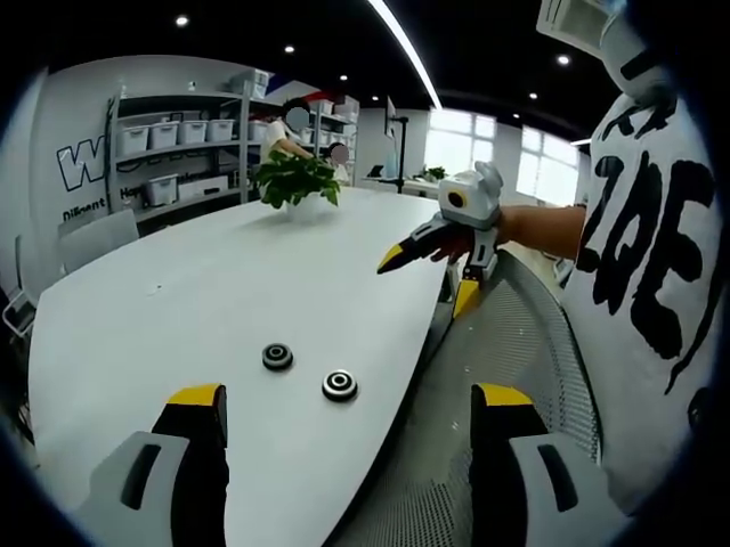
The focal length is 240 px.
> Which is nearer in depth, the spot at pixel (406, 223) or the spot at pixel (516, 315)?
Out of the spot at pixel (406, 223) and the spot at pixel (516, 315), closest to the camera is the spot at pixel (516, 315).
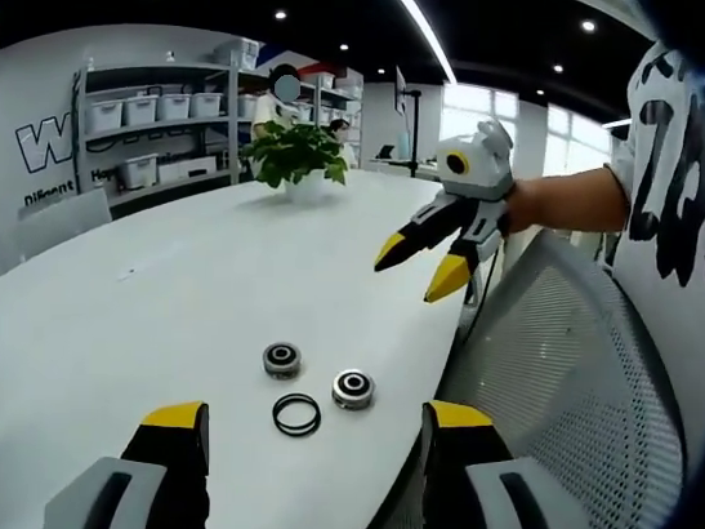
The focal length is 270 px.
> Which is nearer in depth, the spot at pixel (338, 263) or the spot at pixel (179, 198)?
Out of the spot at pixel (338, 263) and the spot at pixel (179, 198), closest to the camera is the spot at pixel (338, 263).
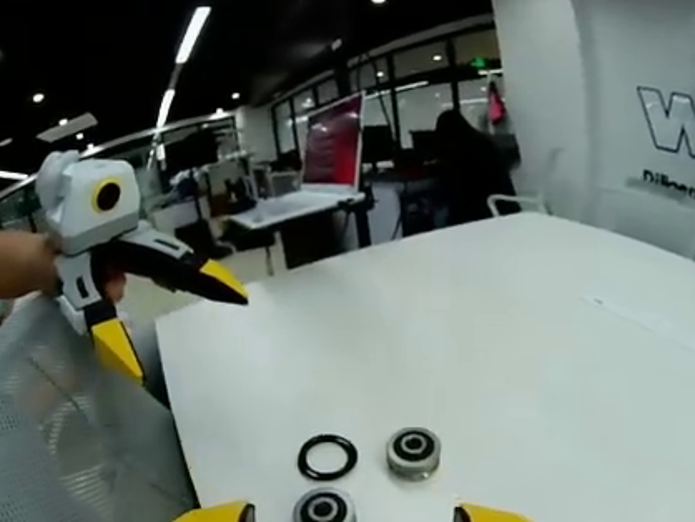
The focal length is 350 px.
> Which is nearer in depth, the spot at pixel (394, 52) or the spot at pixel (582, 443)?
Out of the spot at pixel (394, 52) and the spot at pixel (582, 443), closest to the camera is the spot at pixel (582, 443).
